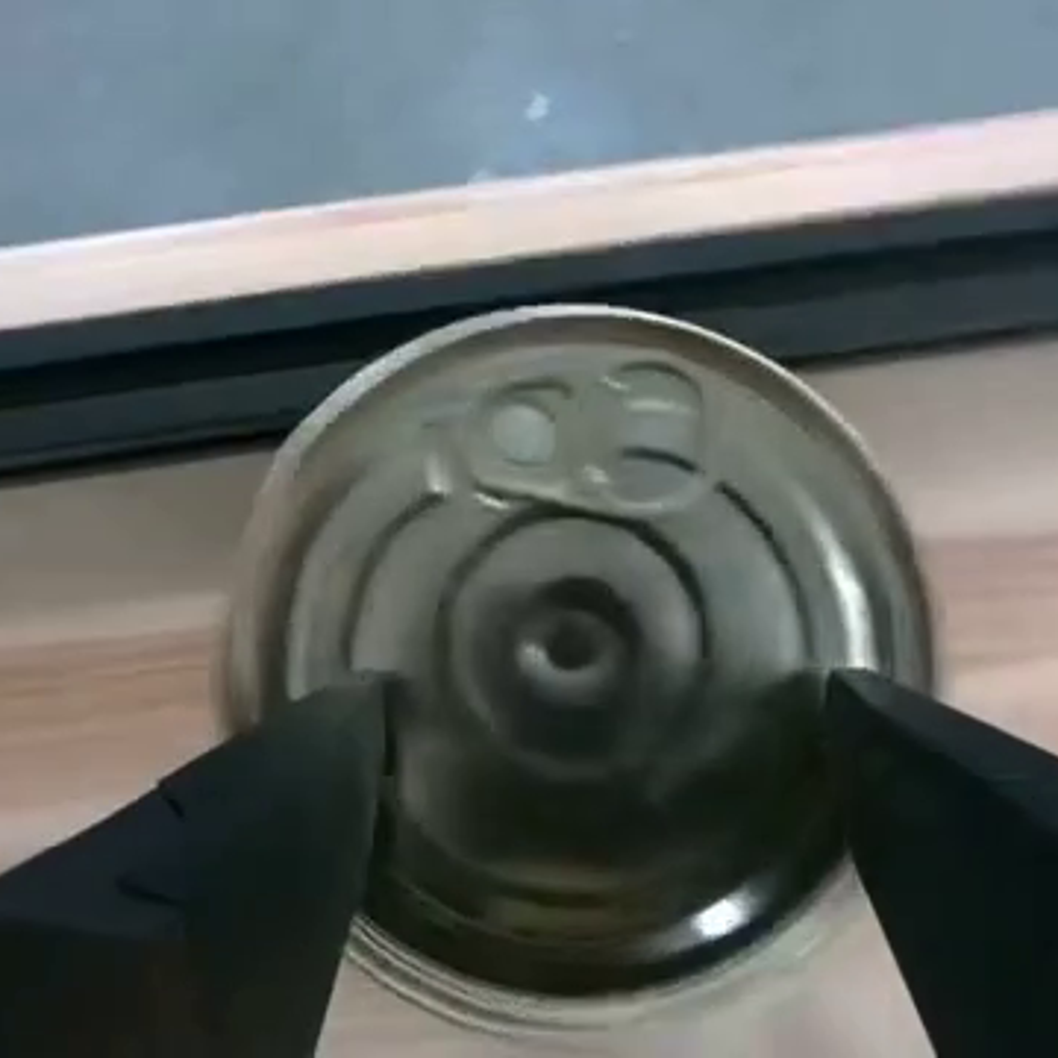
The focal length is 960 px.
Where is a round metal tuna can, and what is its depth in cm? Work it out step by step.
Position in the image: (577, 530)
Edge pixels: (427, 335), (747, 976)
Span in pixels = sqrt((747 - 427)^2 + (976 - 335)^2) = 716 px
True span: about 8.6 cm
Depth = focal length * true span / span in pixels = 960 * 8.6 / 716 = 11.5 cm
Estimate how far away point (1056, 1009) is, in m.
0.067
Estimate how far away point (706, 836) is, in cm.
11.1
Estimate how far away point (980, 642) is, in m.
0.157
